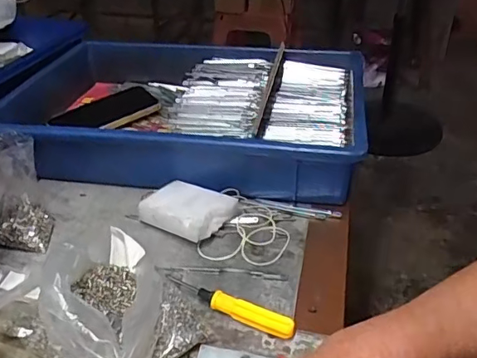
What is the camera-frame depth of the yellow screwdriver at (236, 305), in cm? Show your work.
Edge pixels: (166, 276), (295, 326)
Physical span parallel to the image plane ≈ 11.3 cm
Span in pixels = √((295 − 166)² + (326 − 276)²) = 138 px
Focal length ≈ 490 px
Distance = focal length × physical span ÷ span in pixels = 490 × 11.3 ÷ 138 = 40.1 cm
